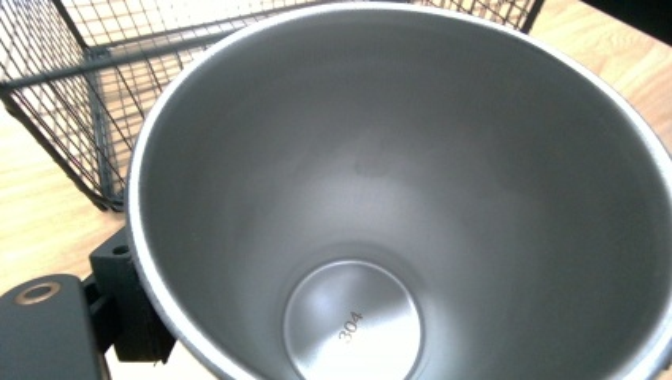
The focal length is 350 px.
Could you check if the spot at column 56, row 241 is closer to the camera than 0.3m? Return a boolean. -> true
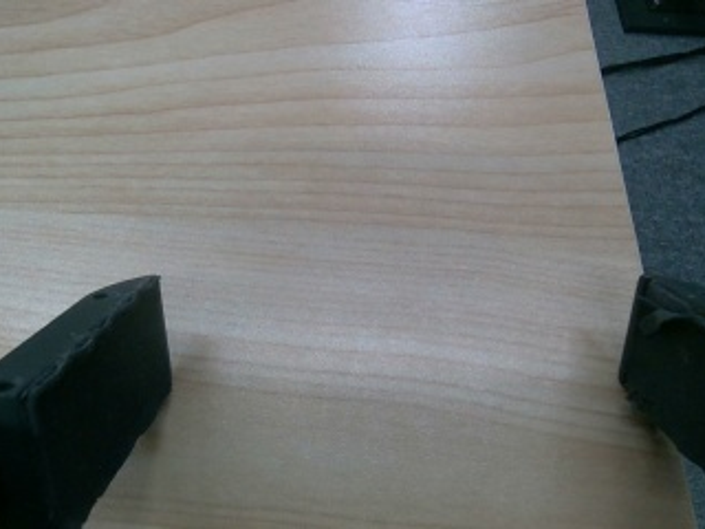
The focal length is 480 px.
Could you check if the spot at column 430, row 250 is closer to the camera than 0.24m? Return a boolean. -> true
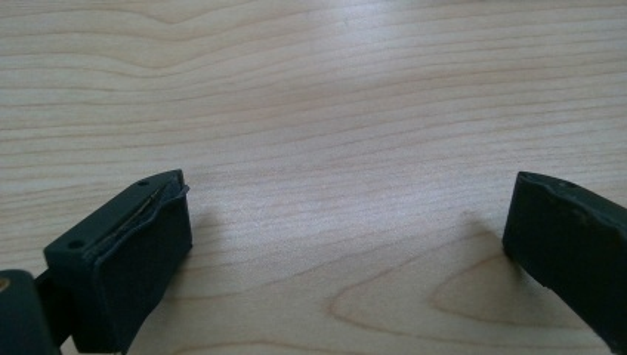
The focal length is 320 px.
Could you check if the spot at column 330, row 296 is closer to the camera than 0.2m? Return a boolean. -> true
